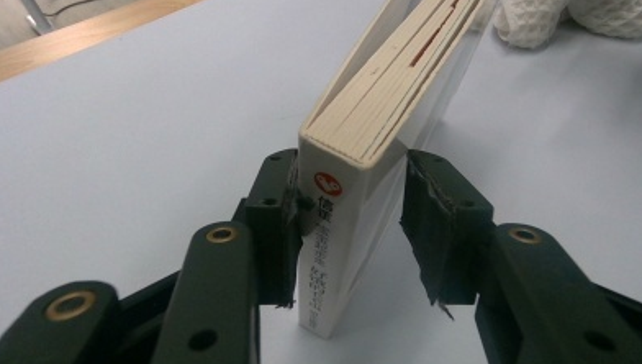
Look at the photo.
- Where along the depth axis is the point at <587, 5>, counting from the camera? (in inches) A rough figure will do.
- 13 in
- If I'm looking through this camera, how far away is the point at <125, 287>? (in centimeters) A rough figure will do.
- 18 cm
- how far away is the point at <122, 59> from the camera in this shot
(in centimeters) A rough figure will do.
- 31 cm
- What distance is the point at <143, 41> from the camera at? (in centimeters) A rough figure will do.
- 33 cm
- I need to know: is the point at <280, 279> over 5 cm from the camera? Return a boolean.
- true
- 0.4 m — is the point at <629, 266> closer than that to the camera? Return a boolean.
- true
